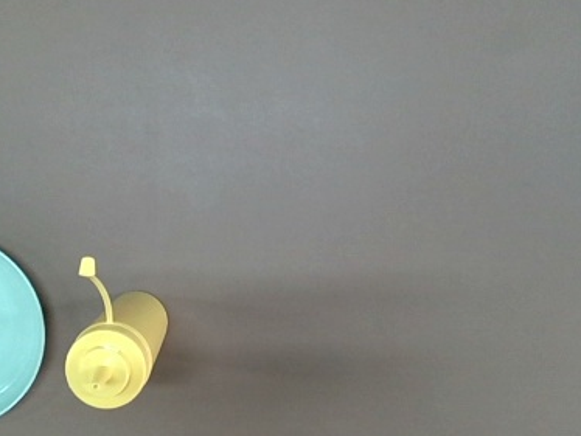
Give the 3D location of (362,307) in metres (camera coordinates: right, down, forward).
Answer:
(0.071, 0.091, 0.614)

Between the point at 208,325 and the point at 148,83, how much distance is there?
0.248m

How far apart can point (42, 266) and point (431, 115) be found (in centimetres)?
41.3

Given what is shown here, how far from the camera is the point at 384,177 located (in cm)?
61.1

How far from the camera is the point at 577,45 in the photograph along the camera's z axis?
24.65 inches

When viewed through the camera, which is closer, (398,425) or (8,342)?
(8,342)

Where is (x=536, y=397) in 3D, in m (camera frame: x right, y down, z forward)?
(0.249, 0.184, 0.640)

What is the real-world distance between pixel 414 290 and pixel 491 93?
0.680 ft

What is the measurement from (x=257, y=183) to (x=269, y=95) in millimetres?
87

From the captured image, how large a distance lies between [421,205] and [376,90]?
12.1 cm

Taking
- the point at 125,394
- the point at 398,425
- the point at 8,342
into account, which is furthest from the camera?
the point at 398,425

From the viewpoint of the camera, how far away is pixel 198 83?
58.7cm

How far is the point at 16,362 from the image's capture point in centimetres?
56.7

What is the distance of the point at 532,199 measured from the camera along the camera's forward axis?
2.063 ft

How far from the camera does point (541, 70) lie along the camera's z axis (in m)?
0.623

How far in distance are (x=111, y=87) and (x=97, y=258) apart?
170 millimetres

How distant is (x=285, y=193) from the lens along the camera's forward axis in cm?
60.1

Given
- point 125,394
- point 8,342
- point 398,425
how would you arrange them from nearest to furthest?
point 125,394, point 8,342, point 398,425

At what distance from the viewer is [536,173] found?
628 millimetres

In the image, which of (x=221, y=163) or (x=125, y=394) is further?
(x=221, y=163)

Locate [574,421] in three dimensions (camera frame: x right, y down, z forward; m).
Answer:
(0.288, 0.209, 0.646)

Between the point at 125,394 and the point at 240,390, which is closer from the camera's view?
the point at 125,394

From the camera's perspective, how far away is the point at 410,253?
617mm
